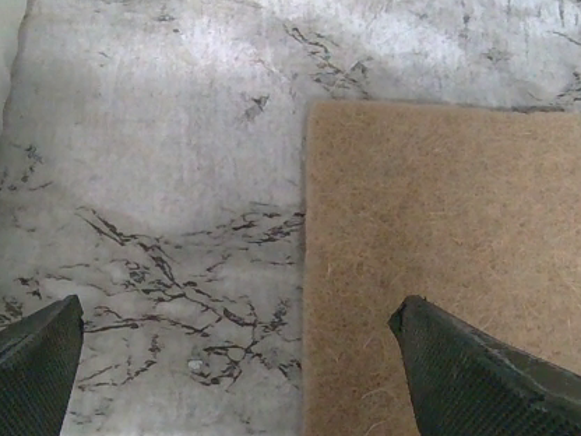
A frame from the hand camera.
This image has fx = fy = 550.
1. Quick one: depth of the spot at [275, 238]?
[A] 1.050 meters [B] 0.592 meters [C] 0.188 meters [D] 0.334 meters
[C] 0.188 meters
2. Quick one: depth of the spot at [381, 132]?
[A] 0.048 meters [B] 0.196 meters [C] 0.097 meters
[B] 0.196 meters
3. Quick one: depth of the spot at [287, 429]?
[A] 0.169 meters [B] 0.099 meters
[A] 0.169 meters
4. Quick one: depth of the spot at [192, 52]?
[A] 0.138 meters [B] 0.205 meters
[B] 0.205 meters
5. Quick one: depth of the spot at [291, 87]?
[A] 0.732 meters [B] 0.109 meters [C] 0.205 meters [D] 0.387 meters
[C] 0.205 meters
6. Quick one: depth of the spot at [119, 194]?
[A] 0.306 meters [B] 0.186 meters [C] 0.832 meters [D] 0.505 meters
[B] 0.186 meters
